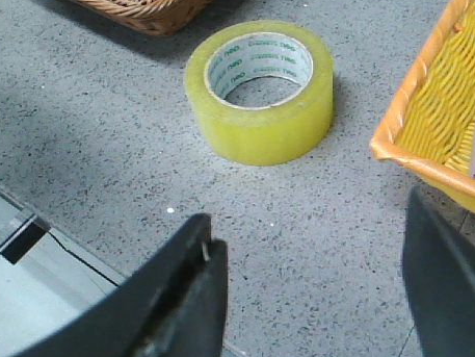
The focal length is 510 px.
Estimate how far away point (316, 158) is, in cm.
38.4
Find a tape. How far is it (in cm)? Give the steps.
Pixel: (270, 134)
Edges: (186, 93), (332, 93)
Span in pixels = 332 - 186 = 146 px
True span: about 10.5 cm
Depth = focal length * true span / span in pixels = 510 * 10.5 / 146 = 36.7 cm
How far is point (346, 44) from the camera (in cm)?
46.4
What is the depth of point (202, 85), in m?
0.37
